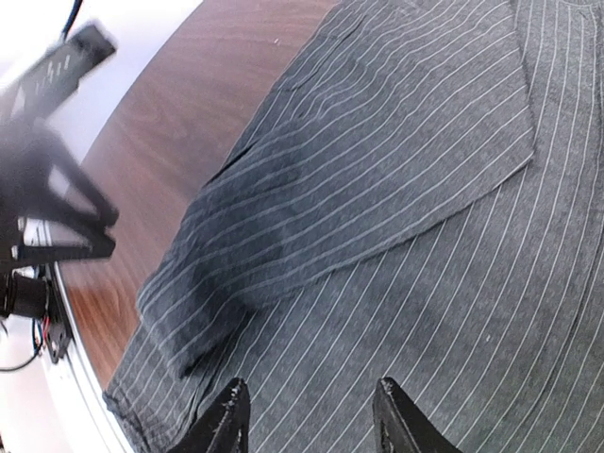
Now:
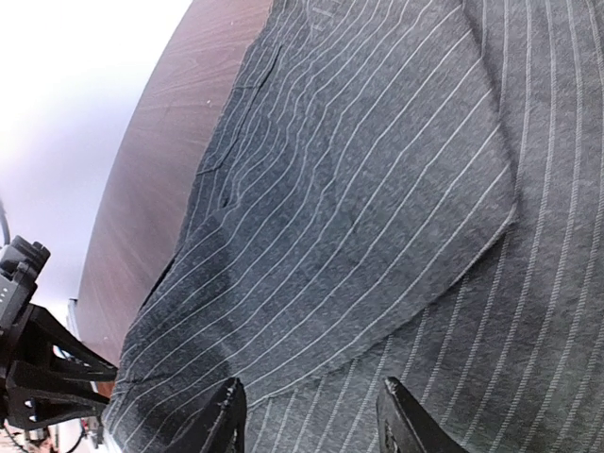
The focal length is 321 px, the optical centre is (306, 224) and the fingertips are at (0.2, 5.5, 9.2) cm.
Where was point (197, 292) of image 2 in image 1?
[272, 176]
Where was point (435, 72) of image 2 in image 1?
[495, 64]
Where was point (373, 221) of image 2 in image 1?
[443, 141]
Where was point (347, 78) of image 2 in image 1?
[434, 50]
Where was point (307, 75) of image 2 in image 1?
[399, 39]
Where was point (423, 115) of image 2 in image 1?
[485, 86]
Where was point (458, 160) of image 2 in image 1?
[504, 116]
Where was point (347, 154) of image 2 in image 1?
[431, 96]
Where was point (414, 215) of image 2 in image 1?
[472, 142]
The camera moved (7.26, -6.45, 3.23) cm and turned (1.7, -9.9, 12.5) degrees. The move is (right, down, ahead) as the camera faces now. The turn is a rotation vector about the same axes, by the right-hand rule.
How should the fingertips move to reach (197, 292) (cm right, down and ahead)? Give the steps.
Same point in image 1: (272, 176)
Lens distortion: small
Corrected for the turn = (272, 176) rotated by (-1.7, 9.9, -12.5) degrees = (319, 188)
Disparity in x = 319 - 197 = 122 px
Pixels from centre = 319 - 306 = 13 px
Depth = (focal length · move right - pixels from centre · move ahead) / disparity = (321 · 7.26 - 13 · 3.23) / 122 = (2330.46 - 41.99) / 122 = 2288.47 / 122 = 18.8 cm
Right of the camera ≈ -6.7 cm
Down from the camera ≈ 4.2 cm
From the fingertips = (right, down, depth) - fingertips = (-6.7, 4.2, 18.8) - (0.2, 5.5, 9.2) = (-6.9, -1.3, 9.6) cm
Between the fingers? no
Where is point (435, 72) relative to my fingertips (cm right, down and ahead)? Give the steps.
Same point in image 1: (495, 64)
Lens distortion: too large to triangulate
Depth by eye ≈ 11.6 cm
Right of the camera ≈ 5.4 cm
Down from the camera ≈ -6.4 cm
From the fingertips = (right, down, depth) - fingertips = (5.4, -6.4, 11.6) - (0.2, 5.5, 9.2) = (5.2, -11.9, 2.4) cm
Between the fingers? no
